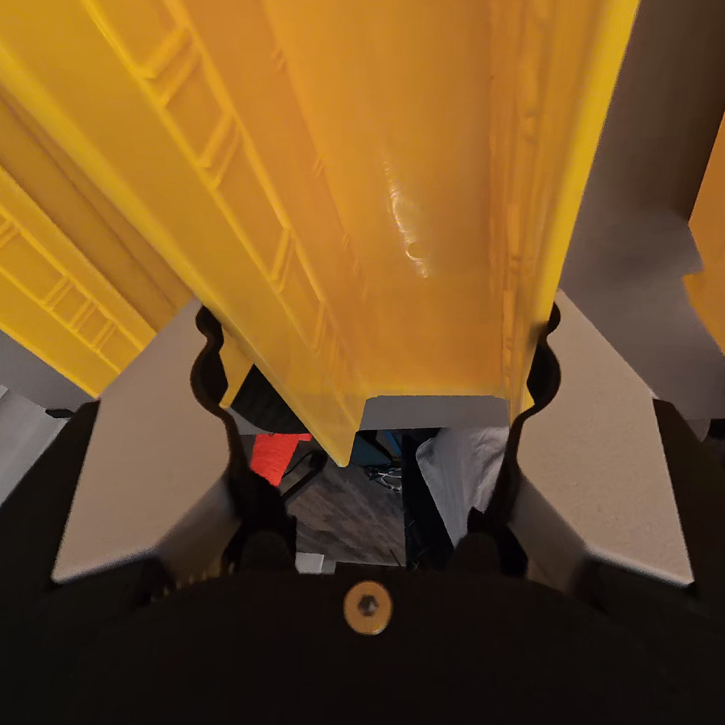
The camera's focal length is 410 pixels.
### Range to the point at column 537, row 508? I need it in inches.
Somewhere near 2.7 inches.

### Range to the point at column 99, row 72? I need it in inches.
Somewhere near 3.2 inches.

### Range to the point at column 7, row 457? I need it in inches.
Somewhere near 91.1 inches.

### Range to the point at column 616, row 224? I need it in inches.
Somewhere near 9.7 inches.

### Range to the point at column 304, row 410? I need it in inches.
Somewhere near 7.2 inches.

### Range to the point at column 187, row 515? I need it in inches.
Somewhere near 2.7 inches.

